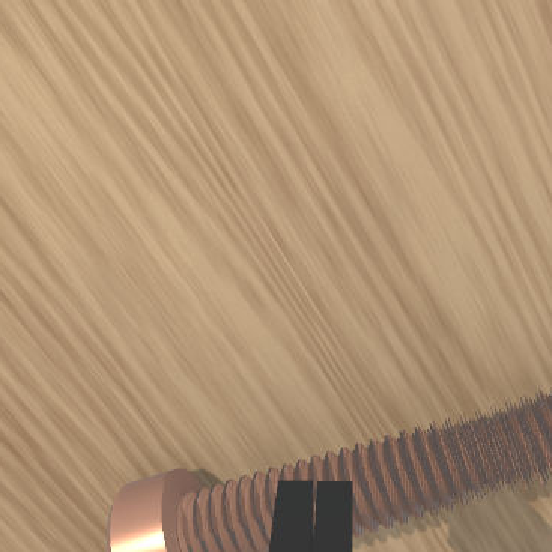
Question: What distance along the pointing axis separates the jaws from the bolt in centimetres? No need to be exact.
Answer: 3 cm.

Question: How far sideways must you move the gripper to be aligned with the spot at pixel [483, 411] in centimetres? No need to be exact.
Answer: 4 cm to the right.

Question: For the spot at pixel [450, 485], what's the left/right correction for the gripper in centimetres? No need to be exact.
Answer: 3 cm to the right.

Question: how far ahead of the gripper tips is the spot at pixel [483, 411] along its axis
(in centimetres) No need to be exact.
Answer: 5 cm.

